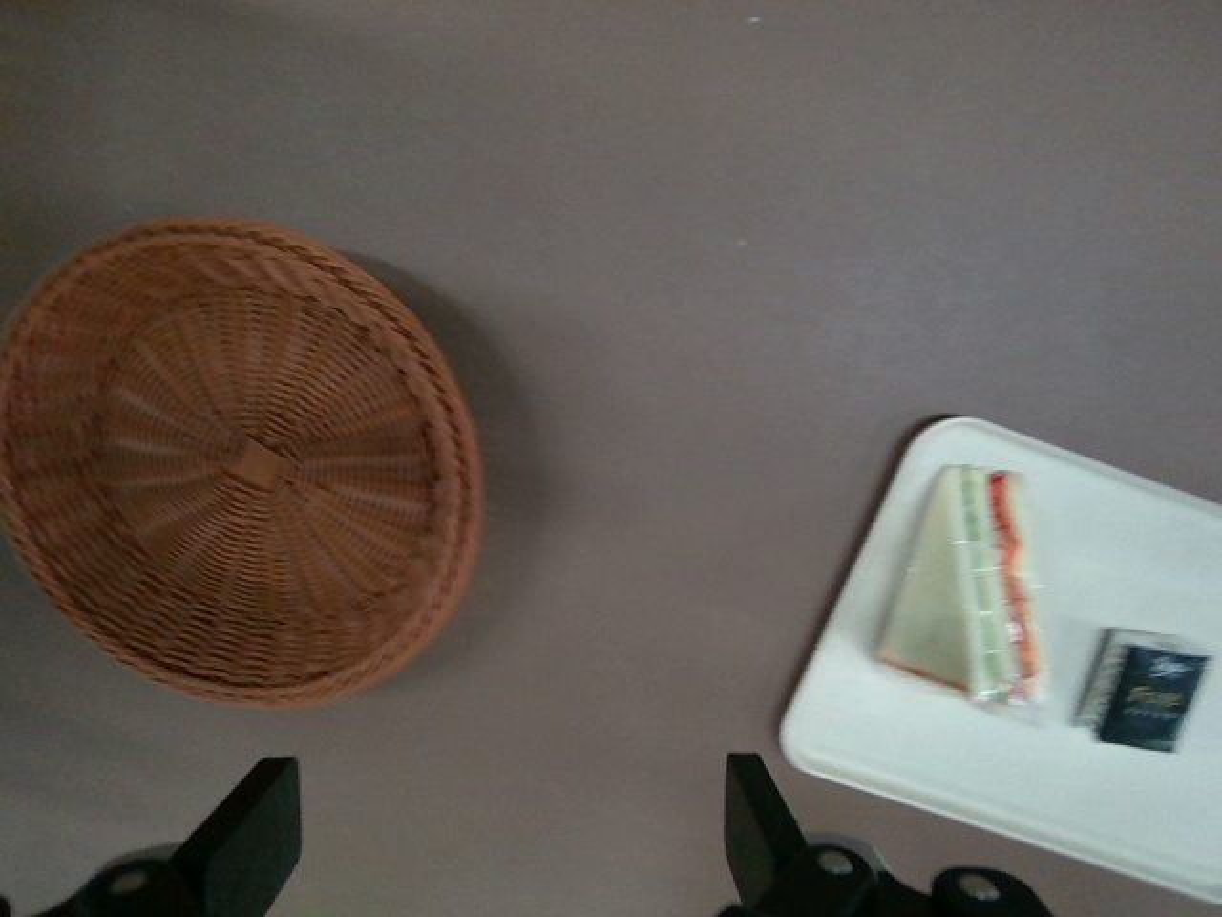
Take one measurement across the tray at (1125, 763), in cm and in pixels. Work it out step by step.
Actual size ~ 26.9 cm
Edge pixels: (994, 831), (1111, 467)
Size in pixels = sqrt((1111 - 994)**2 + (831 - 467)**2) = 382 px
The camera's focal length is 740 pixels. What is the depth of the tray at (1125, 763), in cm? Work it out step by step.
Distance from the camera = focal length * actual size / size in pixels = 740 * 26.9 / 382 = 52.1 cm
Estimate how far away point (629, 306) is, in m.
0.453
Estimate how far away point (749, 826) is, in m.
0.122
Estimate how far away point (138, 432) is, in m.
0.465
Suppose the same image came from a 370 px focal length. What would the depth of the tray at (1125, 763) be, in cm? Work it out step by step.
Distance from the camera = focal length * actual size / size in pixels = 370 * 26.9 / 382 = 26.1 cm
